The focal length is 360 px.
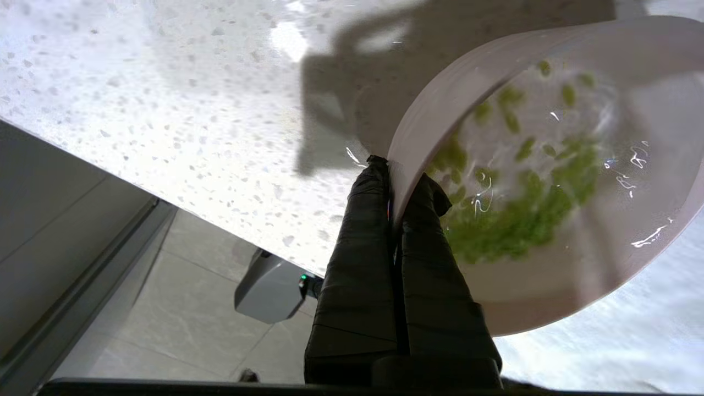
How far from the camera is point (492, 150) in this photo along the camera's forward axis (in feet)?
0.531

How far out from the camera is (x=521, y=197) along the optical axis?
170 mm

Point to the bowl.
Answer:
(550,297)

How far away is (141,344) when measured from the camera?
1454 mm

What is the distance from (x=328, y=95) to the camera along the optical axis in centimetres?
16.8

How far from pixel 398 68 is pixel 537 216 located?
0.095 m

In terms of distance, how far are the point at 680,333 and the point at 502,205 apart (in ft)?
0.728

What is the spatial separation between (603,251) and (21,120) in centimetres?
28.0

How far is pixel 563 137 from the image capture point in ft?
0.524

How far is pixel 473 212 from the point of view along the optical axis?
16.9 cm

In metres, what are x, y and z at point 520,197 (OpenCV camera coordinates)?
(0.079, -0.002, 0.170)

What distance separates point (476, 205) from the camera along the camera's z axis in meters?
0.169

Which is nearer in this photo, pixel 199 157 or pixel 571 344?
pixel 199 157

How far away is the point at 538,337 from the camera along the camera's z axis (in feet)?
0.868

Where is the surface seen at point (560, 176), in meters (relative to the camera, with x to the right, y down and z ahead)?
(0.096, -0.011, 0.166)

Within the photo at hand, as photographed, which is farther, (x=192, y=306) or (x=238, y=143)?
(x=192, y=306)

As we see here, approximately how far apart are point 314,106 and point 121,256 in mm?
900

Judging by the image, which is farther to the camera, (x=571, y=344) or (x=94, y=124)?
(x=571, y=344)
